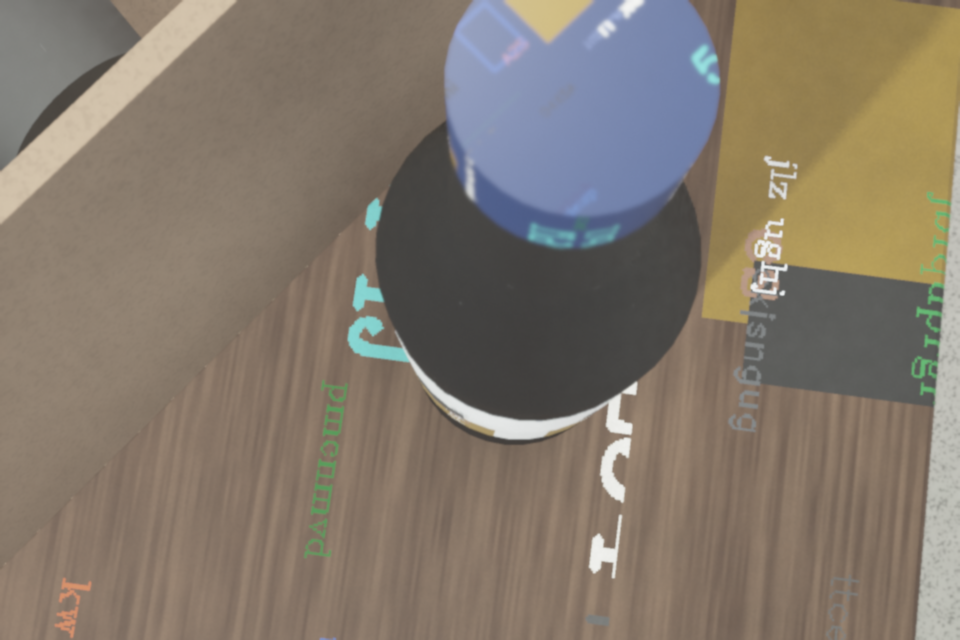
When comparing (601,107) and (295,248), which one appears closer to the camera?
(601,107)

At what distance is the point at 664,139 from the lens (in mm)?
134

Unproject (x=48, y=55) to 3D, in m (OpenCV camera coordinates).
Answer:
(-0.107, -0.066, 0.307)

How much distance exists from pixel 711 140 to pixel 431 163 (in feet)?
0.62

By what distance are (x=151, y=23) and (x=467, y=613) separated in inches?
7.82

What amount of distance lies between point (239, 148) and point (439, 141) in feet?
0.19

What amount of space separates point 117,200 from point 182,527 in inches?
6.21

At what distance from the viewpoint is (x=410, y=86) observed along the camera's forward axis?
0.31 m

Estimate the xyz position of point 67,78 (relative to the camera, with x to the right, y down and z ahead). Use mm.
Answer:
(-103, -60, 307)

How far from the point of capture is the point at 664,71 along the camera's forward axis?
0.442 feet

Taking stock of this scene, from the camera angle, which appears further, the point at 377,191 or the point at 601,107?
the point at 377,191

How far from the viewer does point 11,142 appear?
31.1 cm

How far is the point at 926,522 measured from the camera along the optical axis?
1.02 metres

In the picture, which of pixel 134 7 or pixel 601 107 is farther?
pixel 134 7

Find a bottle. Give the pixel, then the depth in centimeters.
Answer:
(550, 211), 13.2 centimeters

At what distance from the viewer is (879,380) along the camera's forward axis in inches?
14.26

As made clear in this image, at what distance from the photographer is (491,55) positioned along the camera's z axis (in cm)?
13.5

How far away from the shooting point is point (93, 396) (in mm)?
298
